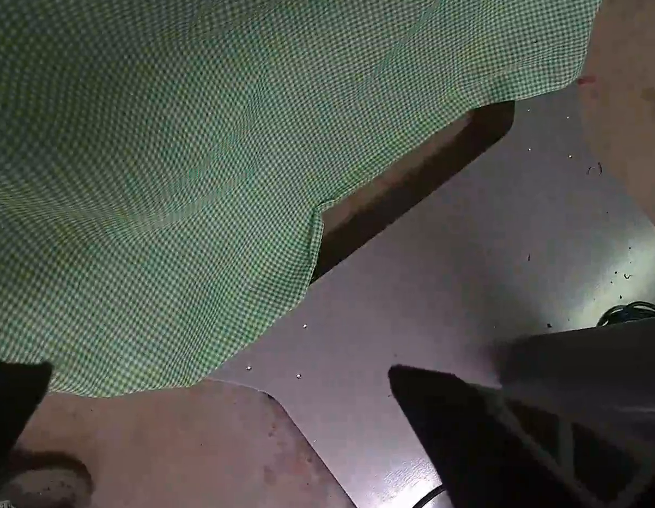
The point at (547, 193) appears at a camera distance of 73.2 centimeters.
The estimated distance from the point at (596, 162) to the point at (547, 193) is 9.5 centimeters.
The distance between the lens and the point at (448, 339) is 66.7 centimeters.
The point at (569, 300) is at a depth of 70.5 centimeters.
